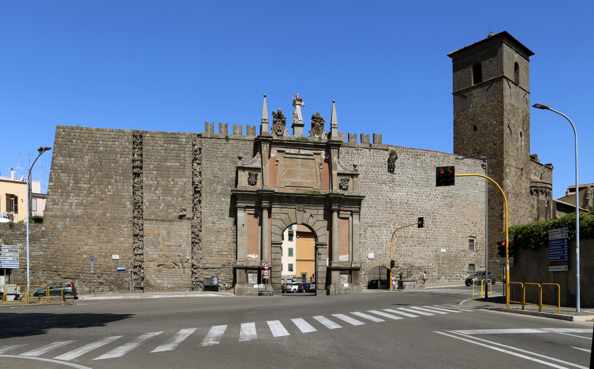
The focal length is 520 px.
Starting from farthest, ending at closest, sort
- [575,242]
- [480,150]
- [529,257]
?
1. [480,150]
2. [529,257]
3. [575,242]

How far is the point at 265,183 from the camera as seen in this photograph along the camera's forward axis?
3316 cm

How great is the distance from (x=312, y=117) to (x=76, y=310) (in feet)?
68.0

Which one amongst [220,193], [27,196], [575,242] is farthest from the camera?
[220,193]

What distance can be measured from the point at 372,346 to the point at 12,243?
2627 cm

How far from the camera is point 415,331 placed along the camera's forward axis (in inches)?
476

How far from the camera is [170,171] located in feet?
107

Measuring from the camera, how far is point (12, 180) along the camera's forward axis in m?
53.3

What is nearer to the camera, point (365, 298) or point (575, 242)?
point (575, 242)

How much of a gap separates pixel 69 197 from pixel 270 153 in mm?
12449

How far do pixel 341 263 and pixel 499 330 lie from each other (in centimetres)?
2162

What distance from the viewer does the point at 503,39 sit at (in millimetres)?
44188

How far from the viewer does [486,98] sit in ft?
147

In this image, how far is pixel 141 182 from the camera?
32.0 metres

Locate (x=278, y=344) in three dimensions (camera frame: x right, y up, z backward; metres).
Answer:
(-0.36, -3.13, -10.16)

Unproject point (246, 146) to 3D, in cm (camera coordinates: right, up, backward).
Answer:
(-332, 250, -3416)

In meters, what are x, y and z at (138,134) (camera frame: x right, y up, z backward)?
(-9.81, 3.13, -32.25)

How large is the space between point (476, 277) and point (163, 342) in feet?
105

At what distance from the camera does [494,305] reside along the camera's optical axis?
2070cm

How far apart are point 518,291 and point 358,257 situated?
39.6ft

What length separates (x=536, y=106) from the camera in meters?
18.5

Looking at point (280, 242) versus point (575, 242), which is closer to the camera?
point (575, 242)

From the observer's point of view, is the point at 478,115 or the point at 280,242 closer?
the point at 280,242
